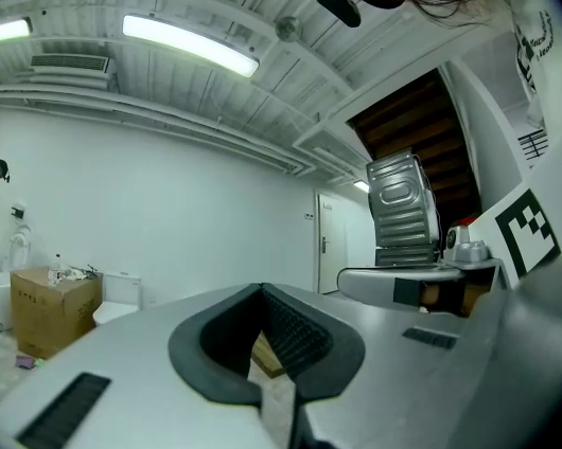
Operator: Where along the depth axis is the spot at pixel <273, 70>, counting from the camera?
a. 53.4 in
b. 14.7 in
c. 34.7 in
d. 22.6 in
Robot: a. 53.4 in
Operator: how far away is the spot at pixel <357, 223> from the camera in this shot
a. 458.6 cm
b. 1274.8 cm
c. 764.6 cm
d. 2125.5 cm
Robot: a. 458.6 cm
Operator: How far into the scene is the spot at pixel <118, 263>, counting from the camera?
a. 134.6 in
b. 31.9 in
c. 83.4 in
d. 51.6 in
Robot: d. 51.6 in
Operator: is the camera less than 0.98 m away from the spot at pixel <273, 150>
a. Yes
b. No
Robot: b. No
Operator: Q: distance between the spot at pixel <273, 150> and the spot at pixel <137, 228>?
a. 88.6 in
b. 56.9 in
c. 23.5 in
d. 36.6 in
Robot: a. 88.6 in
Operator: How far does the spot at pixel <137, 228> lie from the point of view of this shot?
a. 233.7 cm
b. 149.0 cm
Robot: b. 149.0 cm
